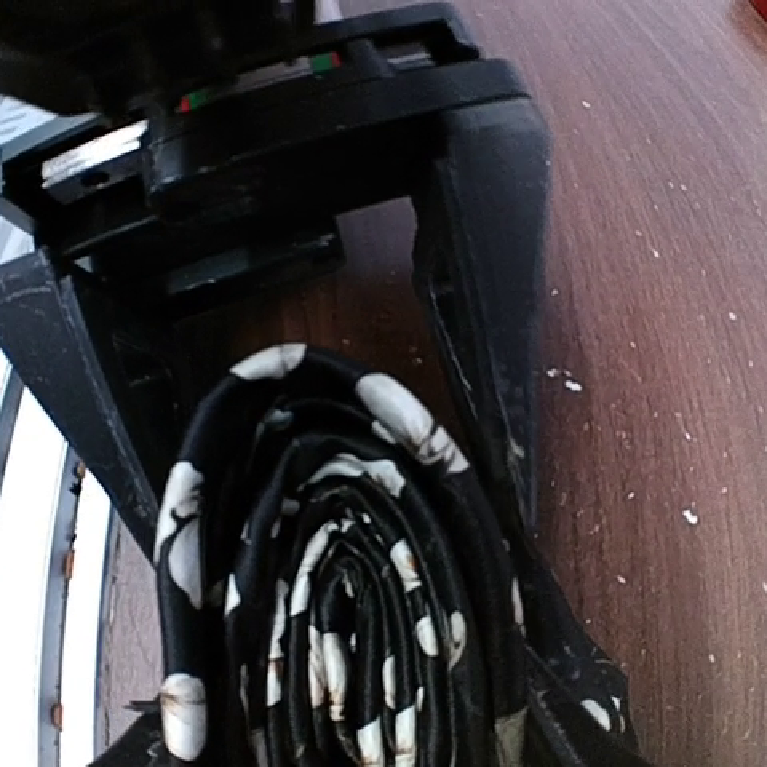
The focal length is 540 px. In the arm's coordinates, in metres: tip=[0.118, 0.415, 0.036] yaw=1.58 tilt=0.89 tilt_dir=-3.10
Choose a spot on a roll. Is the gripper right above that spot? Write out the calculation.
Roll: pixel (345, 593)
Spot straight below the gripper: (361, 672)
Offset right in the image ≈ -0.001 m
Offset up in the image ≈ 0.014 m
Image right, in the arm's axes = (cos(yaw), sin(yaw)) = (cos(1.58), sin(1.58)) = (-0.009, 1.000)
Image up, in the arm's axes = (-sin(yaw), cos(yaw)) = (-1.000, -0.009)
Move = offset right × image right + offset up × image up = -0.001 × (-0.009, 1.000) + 0.014 × (-1.000, -0.009) = (-0.014, -0.001) m
New position = tip + move = (0.118, 0.415) + (-0.014, -0.001) = (0.104, 0.414) m
Length of the move = √((-0.014)² + (-0.001)²) = 0.014 m
Lined up (within 0.02 m)? 0.014 < 0.02, so yes
